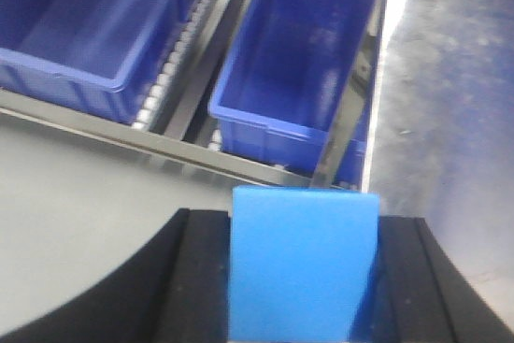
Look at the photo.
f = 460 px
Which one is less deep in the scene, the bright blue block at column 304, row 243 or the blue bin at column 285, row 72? Looks like the bright blue block.
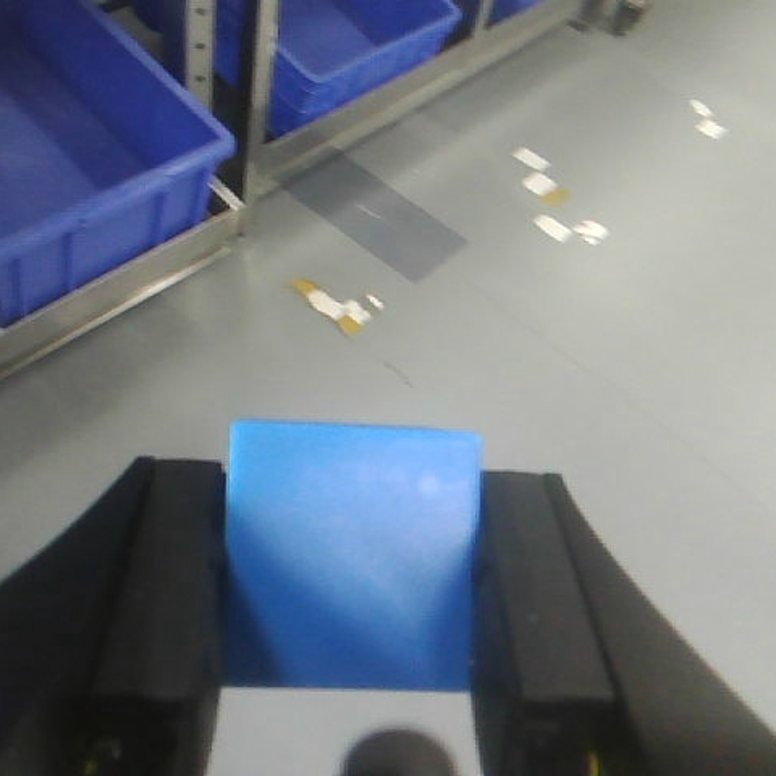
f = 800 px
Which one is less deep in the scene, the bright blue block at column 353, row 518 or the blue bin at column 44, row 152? Looks like the bright blue block.
